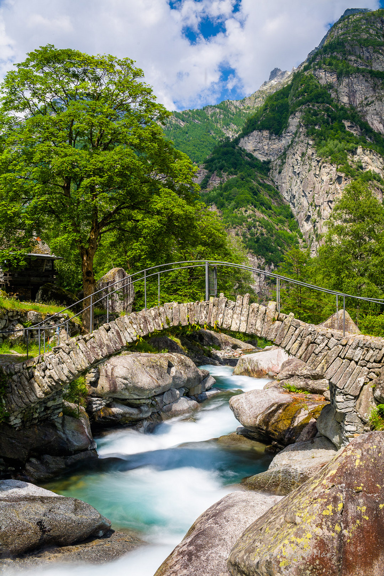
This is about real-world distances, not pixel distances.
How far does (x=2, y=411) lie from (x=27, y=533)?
397cm

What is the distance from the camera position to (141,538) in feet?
26.1

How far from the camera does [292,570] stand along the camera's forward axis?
3832mm

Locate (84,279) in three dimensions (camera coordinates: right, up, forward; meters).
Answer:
(-5.18, 0.42, 18.66)

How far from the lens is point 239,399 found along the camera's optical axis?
1287cm

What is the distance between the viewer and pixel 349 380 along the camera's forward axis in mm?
8891

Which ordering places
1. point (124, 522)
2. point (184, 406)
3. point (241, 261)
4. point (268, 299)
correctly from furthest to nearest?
point (241, 261) > point (184, 406) > point (268, 299) > point (124, 522)

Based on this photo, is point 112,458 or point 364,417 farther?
point 112,458

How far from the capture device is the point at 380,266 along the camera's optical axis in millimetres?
20859

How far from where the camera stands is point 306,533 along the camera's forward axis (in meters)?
3.96

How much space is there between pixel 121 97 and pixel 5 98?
5.22 m

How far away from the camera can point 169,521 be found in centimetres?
871

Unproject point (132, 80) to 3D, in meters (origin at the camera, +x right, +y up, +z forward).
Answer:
(-2.87, 9.92, 18.64)

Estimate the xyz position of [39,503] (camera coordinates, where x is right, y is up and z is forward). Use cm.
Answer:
(-295, -417, 753)

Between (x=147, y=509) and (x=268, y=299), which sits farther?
(x=268, y=299)

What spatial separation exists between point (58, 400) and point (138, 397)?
313 centimetres

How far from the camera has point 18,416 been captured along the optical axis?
10594 millimetres

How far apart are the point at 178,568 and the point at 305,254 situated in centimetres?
3519

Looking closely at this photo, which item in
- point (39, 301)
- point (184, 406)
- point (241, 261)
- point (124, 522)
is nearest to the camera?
point (124, 522)

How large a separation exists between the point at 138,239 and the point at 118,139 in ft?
15.4

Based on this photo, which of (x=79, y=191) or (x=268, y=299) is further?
(x=79, y=191)

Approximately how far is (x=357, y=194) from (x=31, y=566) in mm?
23124

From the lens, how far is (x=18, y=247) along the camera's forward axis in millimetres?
17641
